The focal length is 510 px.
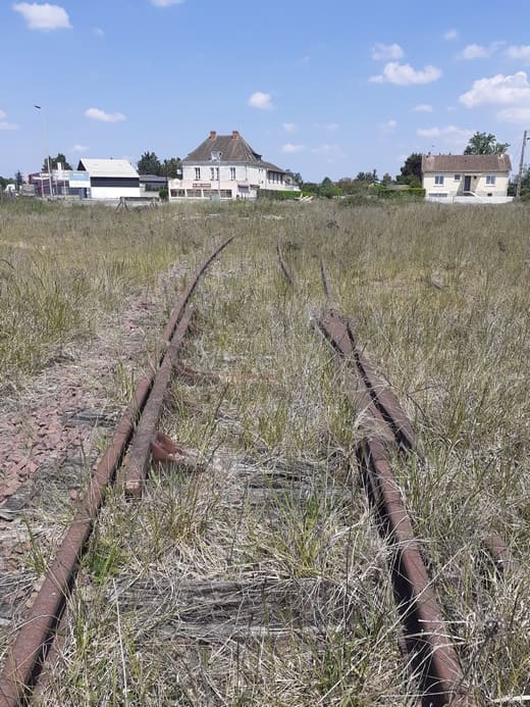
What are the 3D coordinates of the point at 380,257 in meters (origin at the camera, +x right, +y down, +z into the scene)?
(1.90, -1.57, 8.41)

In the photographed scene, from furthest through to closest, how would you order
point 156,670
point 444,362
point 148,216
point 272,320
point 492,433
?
1. point 148,216
2. point 272,320
3. point 444,362
4. point 492,433
5. point 156,670

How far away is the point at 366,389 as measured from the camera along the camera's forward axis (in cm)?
305

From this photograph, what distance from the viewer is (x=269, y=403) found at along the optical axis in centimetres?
308

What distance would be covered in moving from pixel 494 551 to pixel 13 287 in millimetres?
4942

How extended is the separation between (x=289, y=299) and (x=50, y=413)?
309cm

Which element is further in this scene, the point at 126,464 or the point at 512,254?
the point at 512,254

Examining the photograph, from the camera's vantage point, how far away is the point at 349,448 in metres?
2.58

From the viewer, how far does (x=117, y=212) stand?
18.7 metres

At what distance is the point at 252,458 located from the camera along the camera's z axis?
2.63 meters

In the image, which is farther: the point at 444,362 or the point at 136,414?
the point at 444,362

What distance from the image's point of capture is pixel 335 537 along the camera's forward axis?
1.94m

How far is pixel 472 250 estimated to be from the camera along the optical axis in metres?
8.73

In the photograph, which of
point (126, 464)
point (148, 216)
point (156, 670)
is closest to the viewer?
point (156, 670)

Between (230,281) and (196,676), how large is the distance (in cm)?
574

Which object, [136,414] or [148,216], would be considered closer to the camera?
[136,414]

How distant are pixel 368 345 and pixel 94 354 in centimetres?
227

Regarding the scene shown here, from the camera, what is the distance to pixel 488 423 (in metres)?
2.77

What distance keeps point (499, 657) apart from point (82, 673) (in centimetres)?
115

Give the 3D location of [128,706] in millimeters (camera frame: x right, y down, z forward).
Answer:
(-345, 893, 1300)

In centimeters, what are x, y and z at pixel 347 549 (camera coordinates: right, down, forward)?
(29, 70, 183)

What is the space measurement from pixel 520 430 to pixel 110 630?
2228mm

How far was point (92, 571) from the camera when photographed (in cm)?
176
